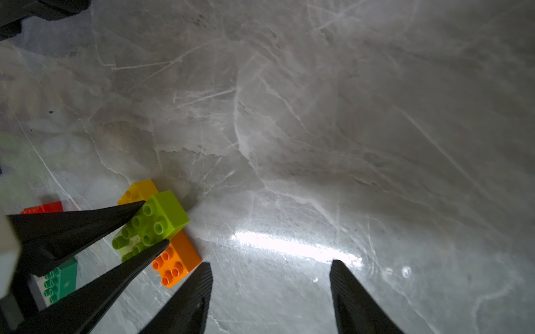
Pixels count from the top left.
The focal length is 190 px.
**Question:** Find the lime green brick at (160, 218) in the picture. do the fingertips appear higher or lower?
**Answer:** The fingertips are lower in the picture.

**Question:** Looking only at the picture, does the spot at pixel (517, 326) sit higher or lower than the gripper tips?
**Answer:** In the picture, the spot at pixel (517, 326) appears lower than the gripper tips.

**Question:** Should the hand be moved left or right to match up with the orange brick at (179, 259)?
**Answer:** Left, I think.

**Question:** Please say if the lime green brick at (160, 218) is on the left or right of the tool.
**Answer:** The lime green brick at (160, 218)? left.

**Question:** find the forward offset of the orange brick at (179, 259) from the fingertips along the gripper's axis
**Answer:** About 0.054 metres, forward only.

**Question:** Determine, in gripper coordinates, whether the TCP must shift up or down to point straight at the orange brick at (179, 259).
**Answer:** Move down.

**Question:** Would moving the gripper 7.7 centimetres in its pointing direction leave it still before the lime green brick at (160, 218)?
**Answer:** no

